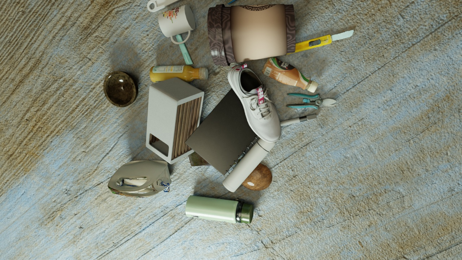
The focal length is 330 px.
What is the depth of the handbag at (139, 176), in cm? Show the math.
Edges: (108, 182), (171, 182)
Physical size across the line of sight ≈ 21.4 cm
Size in pixels = 171 − 108 = 63 px
Distance from the camera = focal length × physical size ÷ size in pixels = 330 × 21.4 ÷ 63 = 112.1 cm
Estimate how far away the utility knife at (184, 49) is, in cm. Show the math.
Edges: (178, 34), (190, 64)
Physical size across the line of sight ≈ 10.4 cm
Size in pixels = √((190 − 178)² + (64 − 34)²) = 32 px
Distance from the camera = focal length × physical size ÷ size in pixels = 330 × 10.4 ÷ 32 = 107.2 cm
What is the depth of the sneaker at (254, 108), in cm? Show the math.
Edges: (237, 64), (274, 142)
Physical size across the line of sight ≈ 25.4 cm
Size in pixels = √((274 − 237)² + (142 − 64)²) = 86 px
Distance from the camera = focal length × physical size ÷ size in pixels = 330 × 25.4 ÷ 86 = 97.5 cm
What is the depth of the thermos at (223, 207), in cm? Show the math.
Edges: (185, 204), (253, 214)
Physical size across the line of sight ≈ 23.7 cm
Size in pixels = √((253 − 185)² + (214 − 204)²) = 69 px
Distance from the camera = focal length × physical size ÷ size in pixels = 330 × 23.7 ÷ 69 = 113.3 cm
